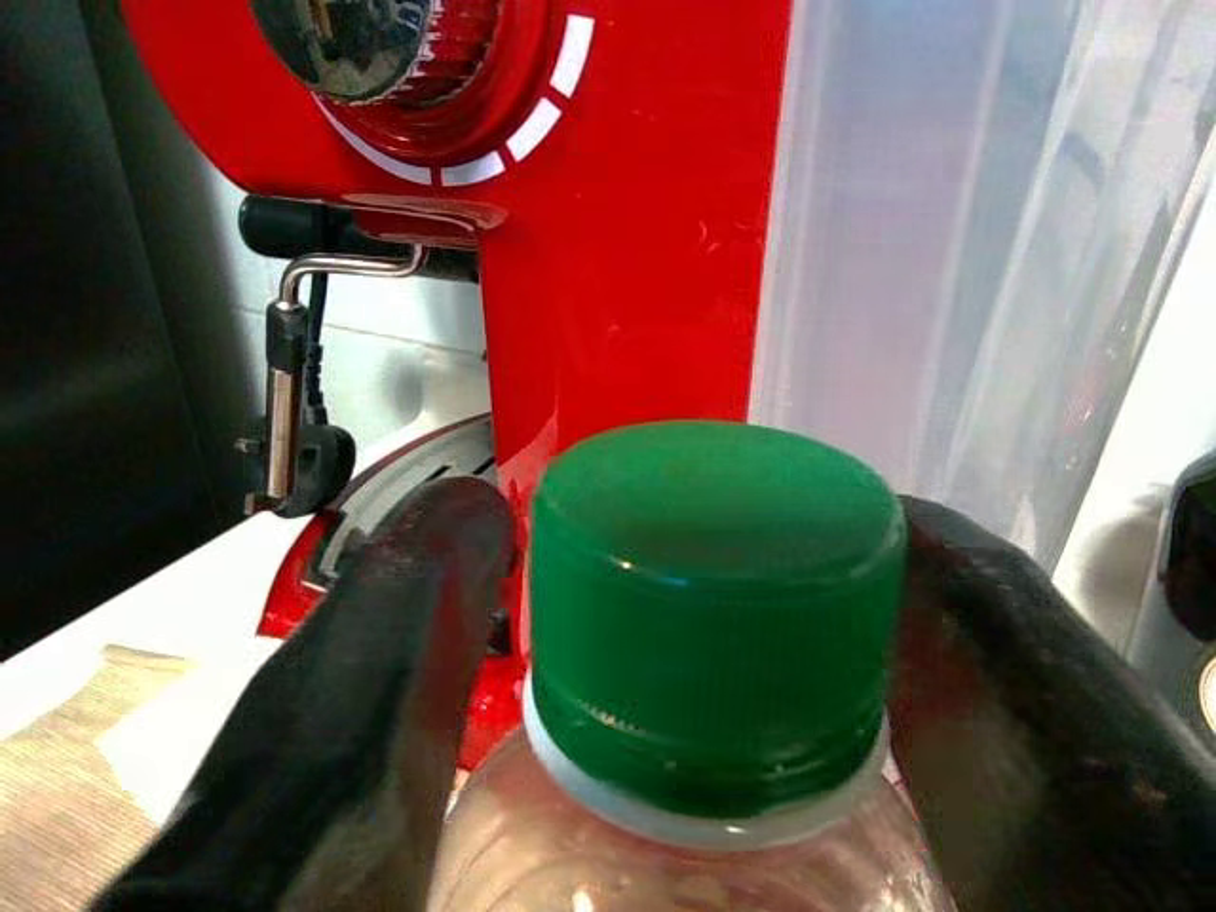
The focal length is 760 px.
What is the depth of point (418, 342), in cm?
44.4
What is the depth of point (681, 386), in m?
0.163
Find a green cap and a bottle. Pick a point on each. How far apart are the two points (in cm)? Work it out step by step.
Green cap: pixel (719, 561), depth ~ 6.1 cm
Bottle: pixel (690, 768), depth ~ 6.3 cm
Offset in the image plane ~ 1.8 cm
Depth offset = 6.3 - 6.1 = 0.2 cm
Total distance = sqrt(offset in the image plane**2 + depth offset**2) = sqrt(1.8**2 + 0.2**2) = 1.8 cm
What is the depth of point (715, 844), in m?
0.065
